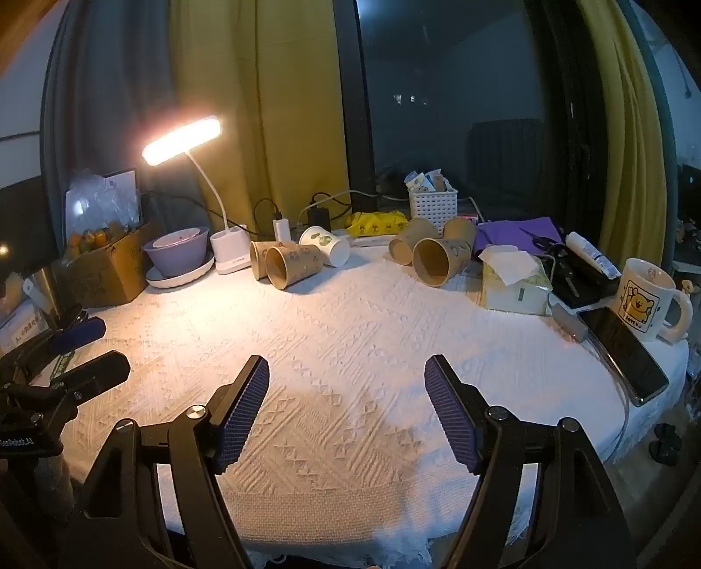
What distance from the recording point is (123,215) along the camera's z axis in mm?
457

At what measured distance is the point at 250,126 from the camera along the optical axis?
1.586 feet

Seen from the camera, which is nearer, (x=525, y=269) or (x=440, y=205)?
(x=525, y=269)

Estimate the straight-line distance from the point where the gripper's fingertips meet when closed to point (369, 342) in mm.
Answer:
178

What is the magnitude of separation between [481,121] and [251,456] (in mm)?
934

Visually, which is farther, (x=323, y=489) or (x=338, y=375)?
(x=338, y=375)

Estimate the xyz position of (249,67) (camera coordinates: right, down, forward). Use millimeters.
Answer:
(-212, -478, 412)

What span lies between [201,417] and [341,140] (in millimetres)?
585

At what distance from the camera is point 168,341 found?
32.6 cm

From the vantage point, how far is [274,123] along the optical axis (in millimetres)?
484

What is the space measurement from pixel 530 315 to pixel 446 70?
2.335ft

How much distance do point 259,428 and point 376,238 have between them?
458 mm

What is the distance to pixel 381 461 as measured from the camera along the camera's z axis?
0.172 metres

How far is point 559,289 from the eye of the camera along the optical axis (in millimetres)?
310

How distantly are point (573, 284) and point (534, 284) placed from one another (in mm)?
114

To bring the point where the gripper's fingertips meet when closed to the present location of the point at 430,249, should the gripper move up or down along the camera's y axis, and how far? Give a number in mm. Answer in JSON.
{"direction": "up", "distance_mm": 95}

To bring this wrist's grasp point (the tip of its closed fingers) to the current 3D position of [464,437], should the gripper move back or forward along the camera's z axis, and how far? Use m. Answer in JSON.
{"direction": "back", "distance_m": 0.060}

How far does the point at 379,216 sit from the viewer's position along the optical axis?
571 mm

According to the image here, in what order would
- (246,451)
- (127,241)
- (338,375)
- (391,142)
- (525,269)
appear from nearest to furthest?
(246,451), (338,375), (525,269), (127,241), (391,142)

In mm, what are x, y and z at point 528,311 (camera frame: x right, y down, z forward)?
(236, 32, 294)

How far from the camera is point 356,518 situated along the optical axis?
0.431ft

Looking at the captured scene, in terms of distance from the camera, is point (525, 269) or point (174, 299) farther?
point (174, 299)

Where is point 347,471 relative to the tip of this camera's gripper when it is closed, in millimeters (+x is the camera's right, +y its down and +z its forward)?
(-1, 101, 38)

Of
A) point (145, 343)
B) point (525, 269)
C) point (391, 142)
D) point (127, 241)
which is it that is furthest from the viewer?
point (391, 142)

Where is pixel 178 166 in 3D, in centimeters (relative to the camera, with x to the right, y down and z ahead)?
(-39.5, -28.1, 49.6)

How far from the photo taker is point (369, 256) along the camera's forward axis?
0.538 m

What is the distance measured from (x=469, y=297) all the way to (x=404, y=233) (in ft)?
0.574
